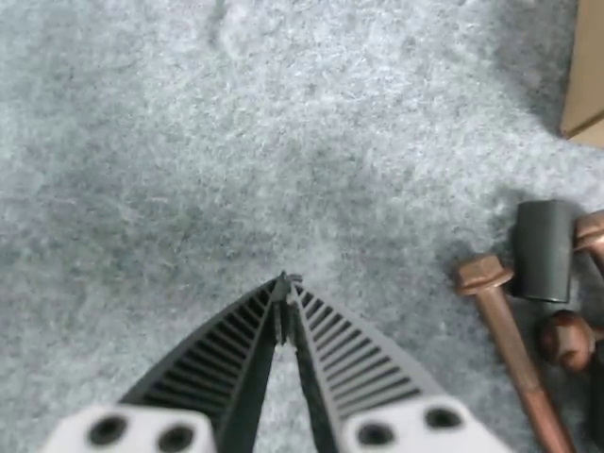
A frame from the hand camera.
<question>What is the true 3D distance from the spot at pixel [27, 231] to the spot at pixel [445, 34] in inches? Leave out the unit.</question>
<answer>7.2</answer>
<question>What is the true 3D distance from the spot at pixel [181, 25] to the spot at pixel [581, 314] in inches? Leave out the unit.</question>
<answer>7.5</answer>
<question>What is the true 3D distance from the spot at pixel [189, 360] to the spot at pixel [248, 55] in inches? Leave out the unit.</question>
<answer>5.0</answer>
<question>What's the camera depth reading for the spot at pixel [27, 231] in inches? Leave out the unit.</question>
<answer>6.4</answer>
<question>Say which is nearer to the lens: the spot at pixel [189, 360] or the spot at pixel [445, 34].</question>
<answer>spot at pixel [189, 360]</answer>
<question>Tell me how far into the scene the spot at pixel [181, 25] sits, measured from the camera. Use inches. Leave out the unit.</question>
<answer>7.0</answer>
